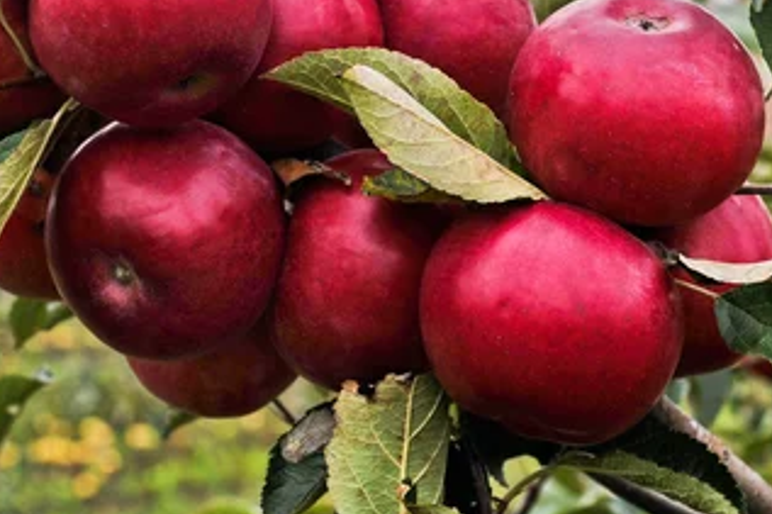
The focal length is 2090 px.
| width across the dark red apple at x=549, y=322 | 76 mm |
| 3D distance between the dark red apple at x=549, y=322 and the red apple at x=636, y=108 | 68 mm |
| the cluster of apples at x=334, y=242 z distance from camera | 625 mm |
